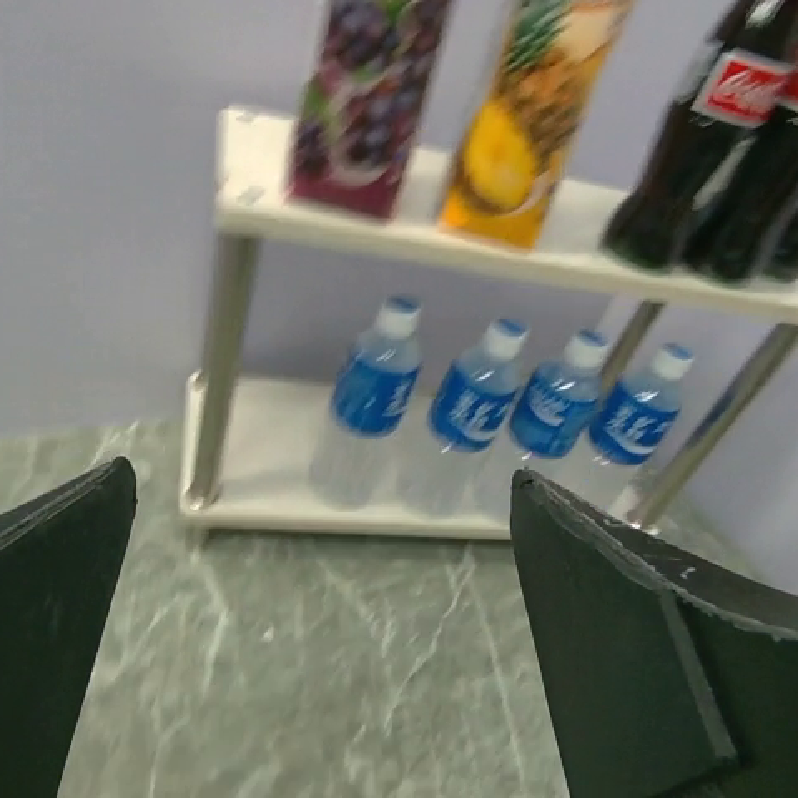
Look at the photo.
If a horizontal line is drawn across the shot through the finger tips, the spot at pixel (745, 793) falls below it.
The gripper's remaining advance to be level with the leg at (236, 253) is 26 cm.
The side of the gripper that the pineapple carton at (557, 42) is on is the right.
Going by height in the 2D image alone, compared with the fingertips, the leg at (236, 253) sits higher.
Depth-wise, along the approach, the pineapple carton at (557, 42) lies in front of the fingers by 31 cm.
